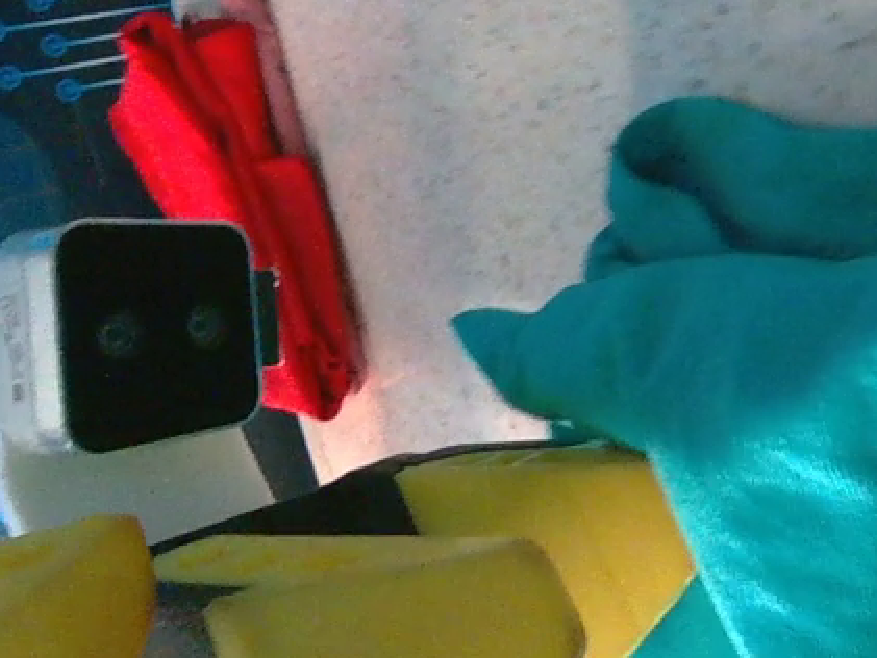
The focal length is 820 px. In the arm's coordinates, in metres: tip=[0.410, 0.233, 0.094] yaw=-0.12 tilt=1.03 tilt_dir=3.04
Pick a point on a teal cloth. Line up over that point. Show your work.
Teal cloth: at (848, 330)
Where the gripper would land: (527, 556)
Error right in the image: about 0.004 m
Error up in the image: about 0.017 m
Image right, in the arm's axes = (cos(yaw), sin(yaw)) = (cos(-0.12), sin(-0.12)) = (0.993, -0.120)
Image up, in the arm's axes = (-sin(yaw), cos(yaw)) = (0.120, 0.993)
Move = error right * image right + error up * image up = 0.004 * (0.993, -0.120) + 0.017 * (0.120, 0.993) = (0.006, 0.016) m
Goal = tip + move = (0.410, 0.233) + (0.006, 0.016) = (0.416, 0.249) m
Distance to move = sqrt(0.006^2 + 0.016^2) = 0.017 m
Lined up already (within 0.02 m)? 0.017 < 0.02, so yes
